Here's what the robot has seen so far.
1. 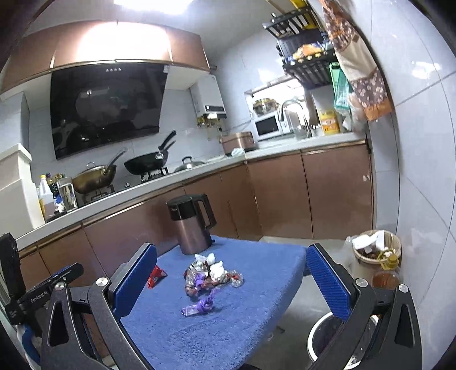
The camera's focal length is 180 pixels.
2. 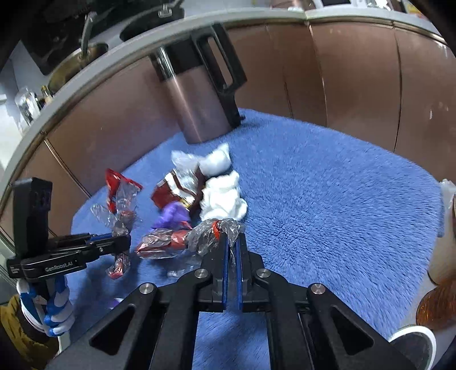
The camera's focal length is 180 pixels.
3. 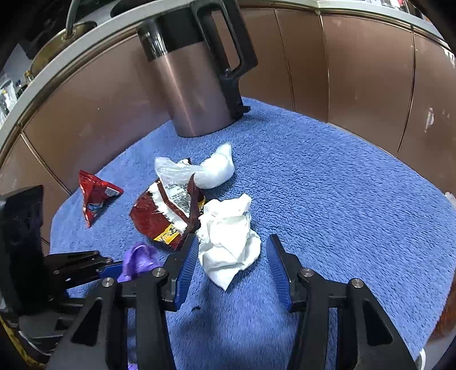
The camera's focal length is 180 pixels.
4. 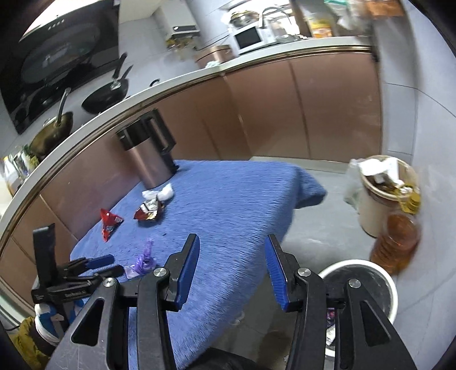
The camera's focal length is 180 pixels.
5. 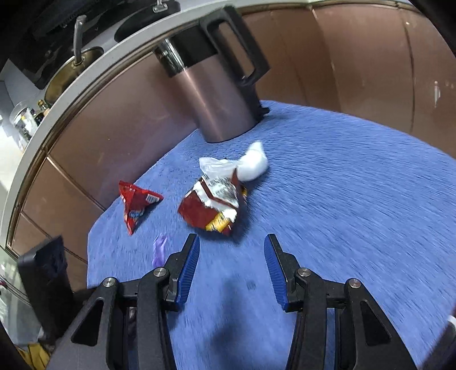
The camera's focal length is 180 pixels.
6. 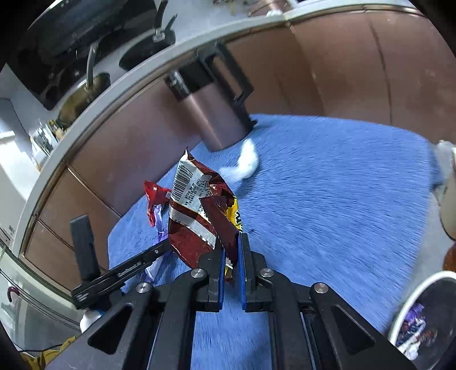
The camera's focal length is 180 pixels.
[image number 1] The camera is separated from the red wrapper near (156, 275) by 21.4in.
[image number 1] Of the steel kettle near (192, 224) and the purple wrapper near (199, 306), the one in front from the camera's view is the purple wrapper.
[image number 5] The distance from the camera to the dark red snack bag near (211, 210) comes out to 7.5in.
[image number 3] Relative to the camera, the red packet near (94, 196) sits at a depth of 8.5in.
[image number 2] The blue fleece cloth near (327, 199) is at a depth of 6.6in.
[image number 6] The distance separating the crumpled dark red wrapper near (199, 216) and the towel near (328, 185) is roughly 6.6in.
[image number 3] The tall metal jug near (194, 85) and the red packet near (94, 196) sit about 9.3in from each other.
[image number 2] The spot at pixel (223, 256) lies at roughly 3.8in from the camera.
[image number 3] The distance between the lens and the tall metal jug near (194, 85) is 9.2in.
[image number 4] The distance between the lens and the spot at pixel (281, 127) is 38.9in.
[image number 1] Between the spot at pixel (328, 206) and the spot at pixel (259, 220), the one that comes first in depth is the spot at pixel (328, 206).
